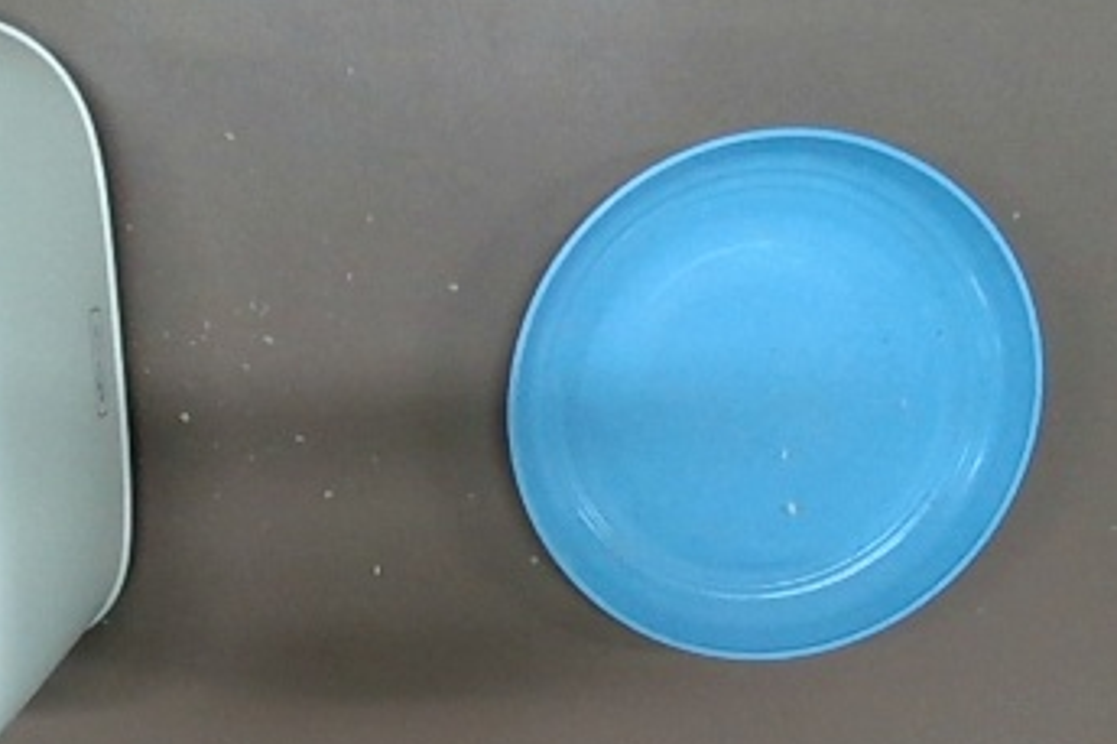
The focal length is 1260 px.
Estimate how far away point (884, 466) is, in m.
0.490
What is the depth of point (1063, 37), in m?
0.451
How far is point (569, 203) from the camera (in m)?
0.464
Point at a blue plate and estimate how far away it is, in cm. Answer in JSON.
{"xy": [777, 375], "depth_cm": 48.0}
